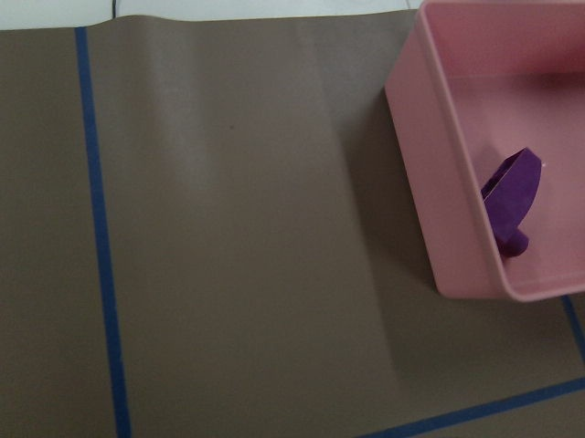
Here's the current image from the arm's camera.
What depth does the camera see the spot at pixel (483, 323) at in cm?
37.6
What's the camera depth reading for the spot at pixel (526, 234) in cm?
40.8
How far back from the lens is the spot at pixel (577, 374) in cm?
38.0
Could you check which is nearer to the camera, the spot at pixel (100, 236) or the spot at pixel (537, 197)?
spot at pixel (100, 236)
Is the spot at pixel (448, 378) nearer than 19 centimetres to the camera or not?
No.
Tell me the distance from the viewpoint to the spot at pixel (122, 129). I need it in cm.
36.8
